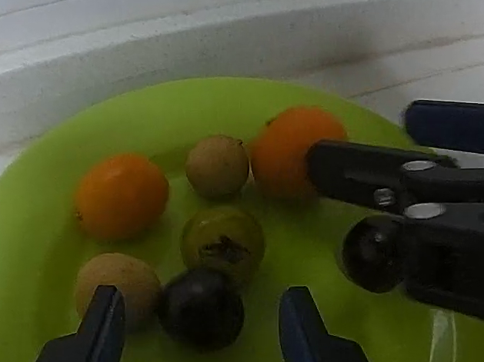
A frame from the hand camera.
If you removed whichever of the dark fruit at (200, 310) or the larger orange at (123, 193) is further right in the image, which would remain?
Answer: the larger orange
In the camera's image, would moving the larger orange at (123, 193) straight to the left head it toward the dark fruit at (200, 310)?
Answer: no
